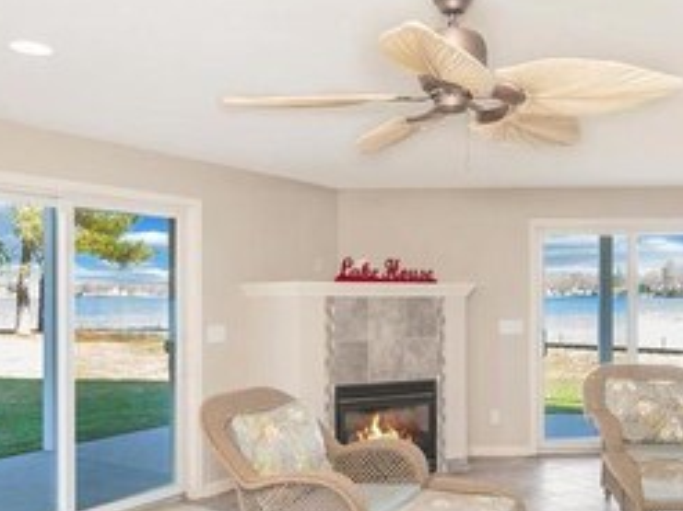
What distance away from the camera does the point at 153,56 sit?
3186mm

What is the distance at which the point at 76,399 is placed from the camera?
4577 millimetres

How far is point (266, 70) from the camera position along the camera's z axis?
3272 millimetres

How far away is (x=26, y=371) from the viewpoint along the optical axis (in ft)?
16.6

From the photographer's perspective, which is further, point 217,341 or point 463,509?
point 217,341

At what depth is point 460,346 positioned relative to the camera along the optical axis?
588 centimetres

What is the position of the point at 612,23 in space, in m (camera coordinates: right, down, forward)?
(0.99, -0.82, 2.59)

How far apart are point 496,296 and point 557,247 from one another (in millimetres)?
769

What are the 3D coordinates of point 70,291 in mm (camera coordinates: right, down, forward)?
(-1592, 250, 4543)

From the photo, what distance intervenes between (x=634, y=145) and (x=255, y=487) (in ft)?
10.5

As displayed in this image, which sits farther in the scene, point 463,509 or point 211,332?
point 211,332

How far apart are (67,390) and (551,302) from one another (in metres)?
4.15

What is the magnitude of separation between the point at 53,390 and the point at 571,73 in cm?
377

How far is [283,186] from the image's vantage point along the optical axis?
597cm

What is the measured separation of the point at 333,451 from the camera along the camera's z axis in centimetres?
380

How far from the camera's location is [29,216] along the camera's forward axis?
480 cm

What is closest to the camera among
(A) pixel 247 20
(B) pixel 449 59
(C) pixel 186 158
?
(B) pixel 449 59

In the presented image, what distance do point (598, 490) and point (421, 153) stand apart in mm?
2764

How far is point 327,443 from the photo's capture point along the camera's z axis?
3849 mm

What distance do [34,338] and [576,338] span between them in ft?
14.8

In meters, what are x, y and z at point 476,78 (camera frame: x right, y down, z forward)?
(0.40, -0.50, 2.09)

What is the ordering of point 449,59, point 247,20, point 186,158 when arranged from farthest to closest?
point 186,158, point 247,20, point 449,59
